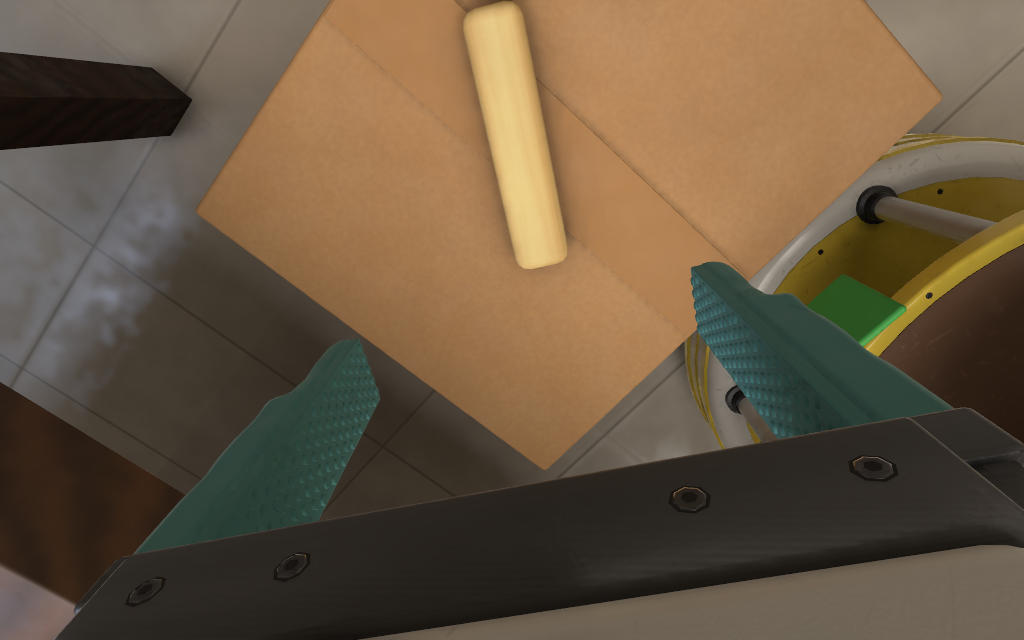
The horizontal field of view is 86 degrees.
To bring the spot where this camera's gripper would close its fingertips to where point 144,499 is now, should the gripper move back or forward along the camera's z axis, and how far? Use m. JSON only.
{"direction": "forward", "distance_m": 0.116}

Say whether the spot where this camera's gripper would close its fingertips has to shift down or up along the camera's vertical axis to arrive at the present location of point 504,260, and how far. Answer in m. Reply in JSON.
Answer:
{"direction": "up", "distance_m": 0.063}

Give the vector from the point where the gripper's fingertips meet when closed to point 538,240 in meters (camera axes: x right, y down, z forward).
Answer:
(0.019, -0.076, 0.309)

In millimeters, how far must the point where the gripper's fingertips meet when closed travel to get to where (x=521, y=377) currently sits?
399

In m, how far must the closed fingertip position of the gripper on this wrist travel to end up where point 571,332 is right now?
0.380

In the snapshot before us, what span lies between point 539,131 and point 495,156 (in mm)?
42

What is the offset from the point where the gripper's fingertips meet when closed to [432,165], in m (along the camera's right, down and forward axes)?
(-0.078, -0.146, 0.319)

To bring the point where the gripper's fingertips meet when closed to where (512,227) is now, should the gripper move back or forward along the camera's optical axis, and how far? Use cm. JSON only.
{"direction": "forward", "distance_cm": 30.9}

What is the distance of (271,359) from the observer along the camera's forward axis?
100.0 centimetres

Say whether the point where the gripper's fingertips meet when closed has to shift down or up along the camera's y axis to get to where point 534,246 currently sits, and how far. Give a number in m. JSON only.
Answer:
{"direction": "up", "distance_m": 0.071}

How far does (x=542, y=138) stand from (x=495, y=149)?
0.134 feet

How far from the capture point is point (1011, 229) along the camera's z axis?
458mm

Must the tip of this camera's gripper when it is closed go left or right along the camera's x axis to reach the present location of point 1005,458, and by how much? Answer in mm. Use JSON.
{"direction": "right", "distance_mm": 61}

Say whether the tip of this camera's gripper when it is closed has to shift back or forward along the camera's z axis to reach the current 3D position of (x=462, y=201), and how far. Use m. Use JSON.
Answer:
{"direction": "forward", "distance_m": 0.330}

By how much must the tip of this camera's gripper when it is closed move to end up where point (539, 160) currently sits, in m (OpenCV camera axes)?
(0.018, -0.141, 0.285)

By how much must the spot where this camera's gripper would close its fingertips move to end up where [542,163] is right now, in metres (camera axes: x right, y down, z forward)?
(0.021, -0.139, 0.286)

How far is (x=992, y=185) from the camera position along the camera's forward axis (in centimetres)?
67.5

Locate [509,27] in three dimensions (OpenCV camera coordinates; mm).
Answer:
(-2, -229, 434)

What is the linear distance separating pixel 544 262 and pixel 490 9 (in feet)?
0.683

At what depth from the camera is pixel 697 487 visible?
6.7 cm
